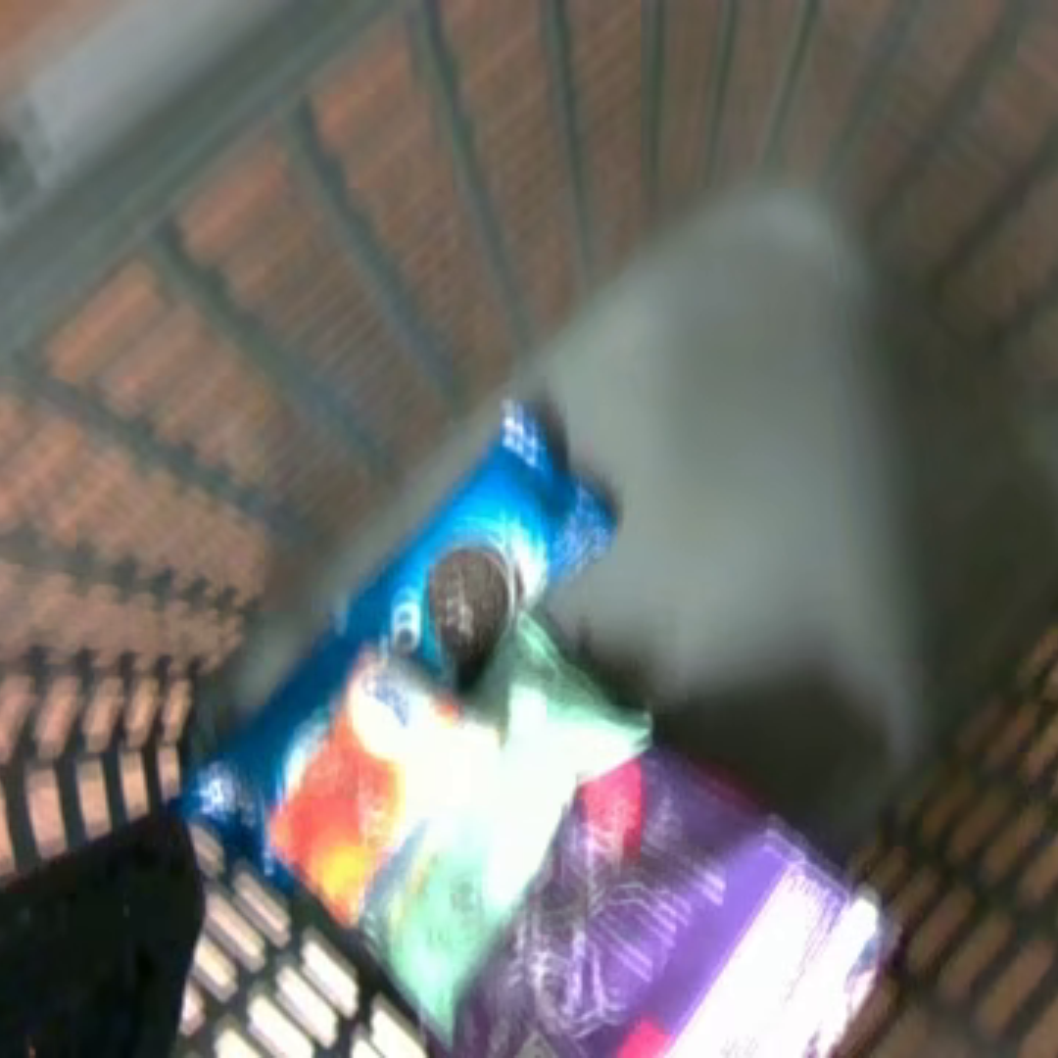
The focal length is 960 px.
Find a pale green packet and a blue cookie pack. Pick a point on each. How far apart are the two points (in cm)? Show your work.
Pale green packet: at (454, 880), depth ≈ 33.3 cm
Blue cookie pack: at (518, 527), depth ≈ 36.5 cm
Gap in the image plane ≈ 12.5 cm
Depth gap = 36.5 - 33.3 = 3.2 cm
Straight-line distance = sqrt(gap in the image plane^2 + depth gap^2) = sqrt(12.5^2 + 3.2^2) = 12.9 cm
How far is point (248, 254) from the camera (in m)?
0.213
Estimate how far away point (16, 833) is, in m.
0.282
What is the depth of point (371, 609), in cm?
36.9
